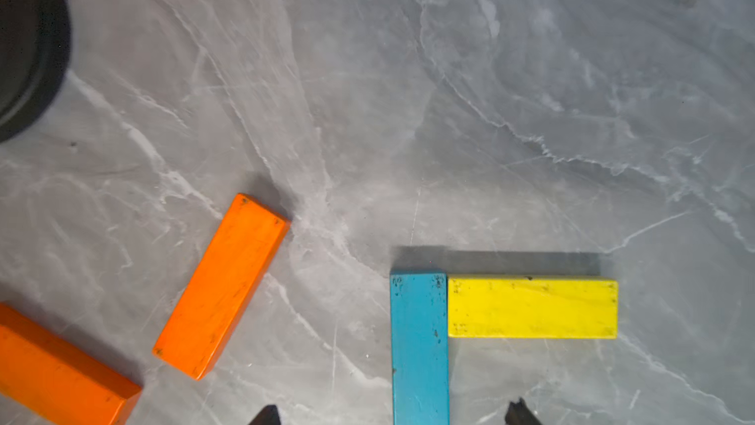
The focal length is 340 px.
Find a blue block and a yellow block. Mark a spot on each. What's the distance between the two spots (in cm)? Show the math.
Blue block: pixel (417, 291), depth ≈ 17.4 cm
Yellow block: pixel (497, 307), depth ≈ 17.5 cm
Offset across the image ≈ 4.3 cm
Depth offset = 17.5 - 17.4 = 0.1 cm
Distance = √(offset across the image² + depth offset²) = √(4.3² + 0.1²) = 4.3 cm
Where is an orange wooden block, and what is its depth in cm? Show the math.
Pixel: (241, 251)
Edge pixels: (177, 368), (264, 207)
Apparent span = √((264 - 177)² + (368 - 207)²) = 183 px
Physical span ≈ 8.9 cm
Distance = focal length · physical span / apparent span = 340 · 8.9 / 183 = 16.5 cm
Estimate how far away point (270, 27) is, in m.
0.186
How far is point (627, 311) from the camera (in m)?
0.192
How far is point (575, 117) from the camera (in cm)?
19.0
